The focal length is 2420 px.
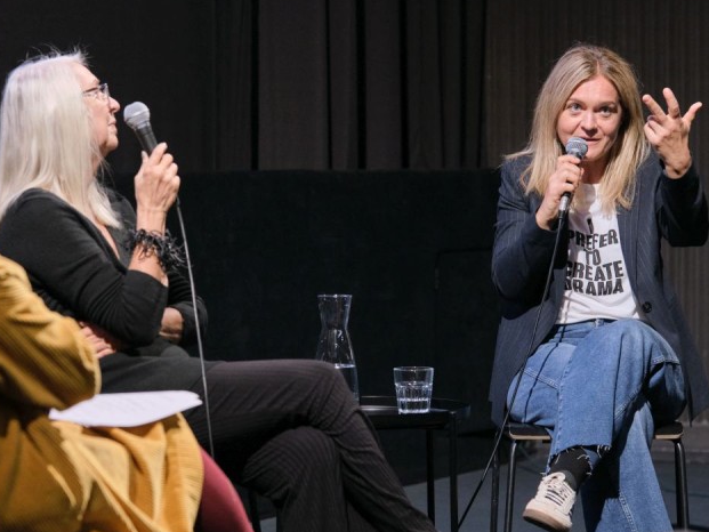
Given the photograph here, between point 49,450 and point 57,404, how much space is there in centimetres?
7

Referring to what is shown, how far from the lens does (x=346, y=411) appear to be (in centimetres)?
480

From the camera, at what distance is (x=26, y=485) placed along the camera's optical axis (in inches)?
132

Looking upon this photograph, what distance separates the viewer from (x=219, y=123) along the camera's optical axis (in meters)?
8.98

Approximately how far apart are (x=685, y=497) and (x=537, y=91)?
4.40 m

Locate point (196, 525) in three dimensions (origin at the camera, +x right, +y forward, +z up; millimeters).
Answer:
(-278, 4262, -458)

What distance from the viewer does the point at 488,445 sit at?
31.3 feet

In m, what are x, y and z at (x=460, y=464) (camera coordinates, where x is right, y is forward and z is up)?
(0.40, 9.22, -0.75)

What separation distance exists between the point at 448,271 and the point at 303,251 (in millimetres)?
988

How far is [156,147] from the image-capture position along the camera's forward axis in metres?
4.93

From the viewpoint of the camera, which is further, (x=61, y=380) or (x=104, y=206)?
(x=104, y=206)

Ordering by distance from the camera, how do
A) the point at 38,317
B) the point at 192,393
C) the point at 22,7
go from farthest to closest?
the point at 22,7 → the point at 192,393 → the point at 38,317

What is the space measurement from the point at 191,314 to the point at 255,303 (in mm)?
2734

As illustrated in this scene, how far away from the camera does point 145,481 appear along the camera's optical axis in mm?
3912

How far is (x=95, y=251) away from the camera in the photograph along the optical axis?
4.69 meters

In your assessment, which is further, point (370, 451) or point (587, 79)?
point (587, 79)

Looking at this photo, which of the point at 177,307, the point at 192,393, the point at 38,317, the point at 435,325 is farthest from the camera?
the point at 435,325

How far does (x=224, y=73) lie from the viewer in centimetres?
895

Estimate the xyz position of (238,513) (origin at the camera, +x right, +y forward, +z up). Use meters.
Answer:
(-0.21, 4.29, -0.44)

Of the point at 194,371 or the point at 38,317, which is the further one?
the point at 194,371

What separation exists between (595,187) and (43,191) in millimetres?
1828

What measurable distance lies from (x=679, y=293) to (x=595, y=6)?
123 cm

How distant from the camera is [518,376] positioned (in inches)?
229
